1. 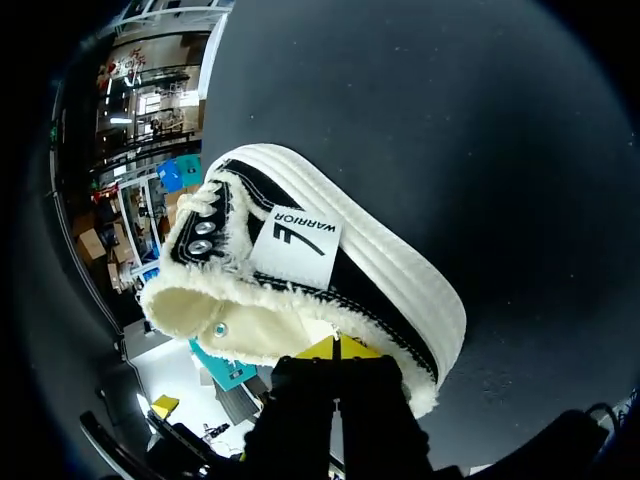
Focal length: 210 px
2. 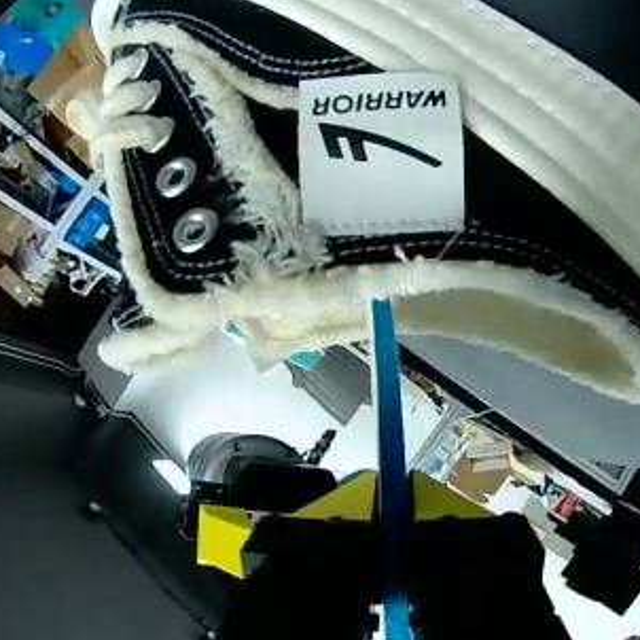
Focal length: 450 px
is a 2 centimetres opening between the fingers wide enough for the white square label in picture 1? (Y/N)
N
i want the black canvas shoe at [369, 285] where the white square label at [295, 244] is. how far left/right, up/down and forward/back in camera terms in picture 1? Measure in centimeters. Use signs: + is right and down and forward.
-3.1, -1.7, +0.4
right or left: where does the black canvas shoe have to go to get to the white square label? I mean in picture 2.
left
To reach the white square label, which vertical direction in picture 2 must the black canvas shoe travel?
up
